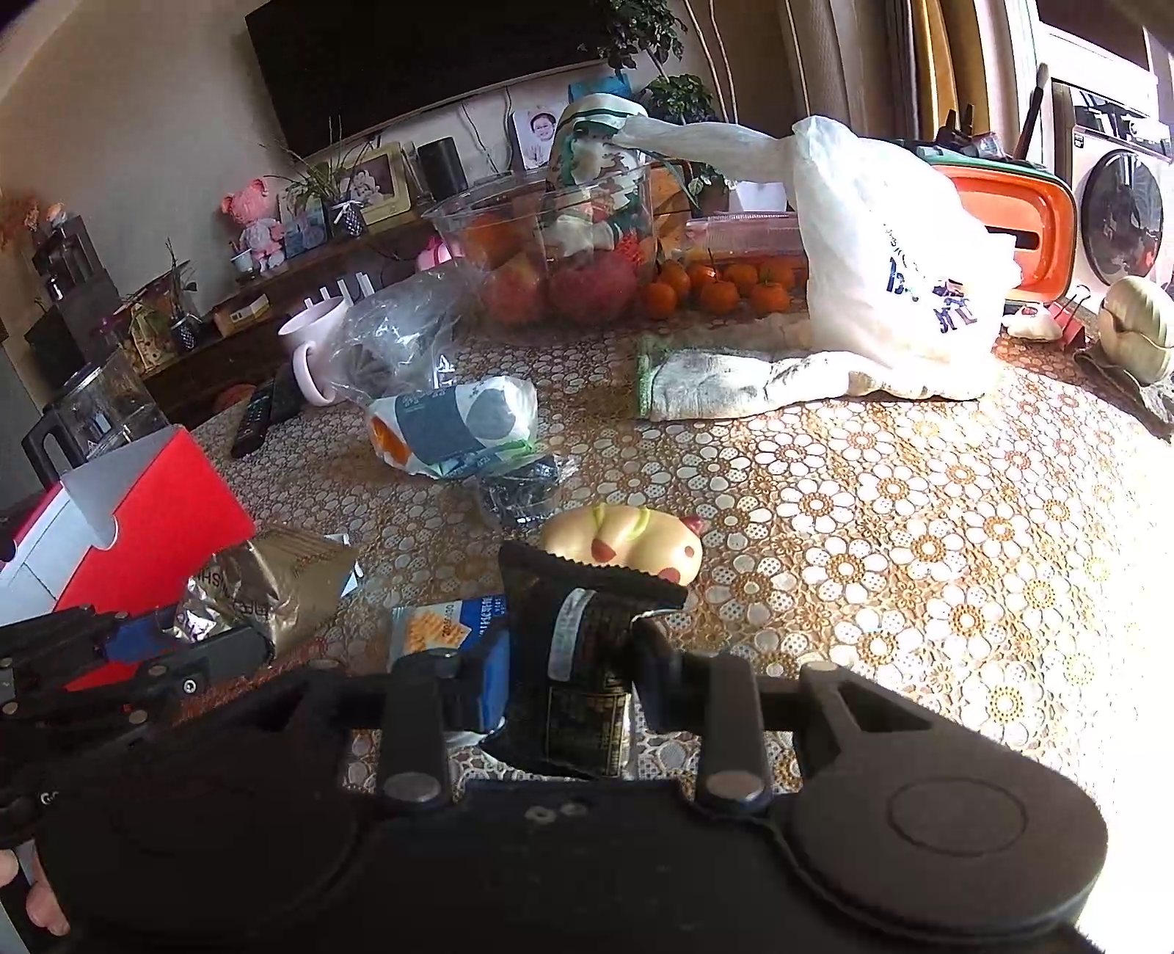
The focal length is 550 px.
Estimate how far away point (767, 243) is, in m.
0.46
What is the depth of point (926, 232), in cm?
29.7
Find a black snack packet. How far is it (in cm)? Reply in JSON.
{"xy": [580, 646], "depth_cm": 12.8}
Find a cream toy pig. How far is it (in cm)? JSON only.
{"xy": [624, 540], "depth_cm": 23.6}
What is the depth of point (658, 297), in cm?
47.6
